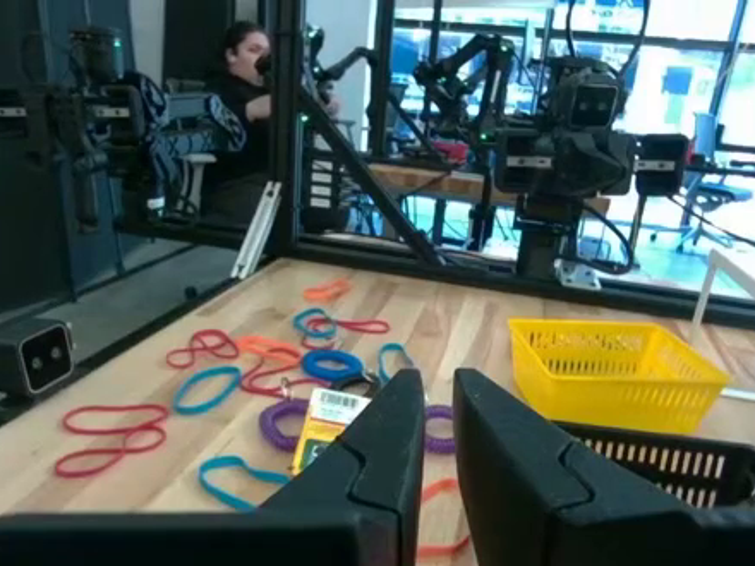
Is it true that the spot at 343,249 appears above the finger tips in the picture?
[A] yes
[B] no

A

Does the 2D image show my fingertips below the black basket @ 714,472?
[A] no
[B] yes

A

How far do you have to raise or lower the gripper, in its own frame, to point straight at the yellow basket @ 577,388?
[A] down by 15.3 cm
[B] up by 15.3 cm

A

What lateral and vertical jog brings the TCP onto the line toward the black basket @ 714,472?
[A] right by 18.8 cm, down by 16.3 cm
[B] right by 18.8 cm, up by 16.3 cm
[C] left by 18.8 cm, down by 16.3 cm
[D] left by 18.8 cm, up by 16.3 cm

A

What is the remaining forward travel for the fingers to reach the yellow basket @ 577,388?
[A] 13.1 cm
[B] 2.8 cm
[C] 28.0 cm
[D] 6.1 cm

C

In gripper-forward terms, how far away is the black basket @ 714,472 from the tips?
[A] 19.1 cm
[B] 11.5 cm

A

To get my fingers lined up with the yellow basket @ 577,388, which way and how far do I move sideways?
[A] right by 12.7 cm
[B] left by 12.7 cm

A

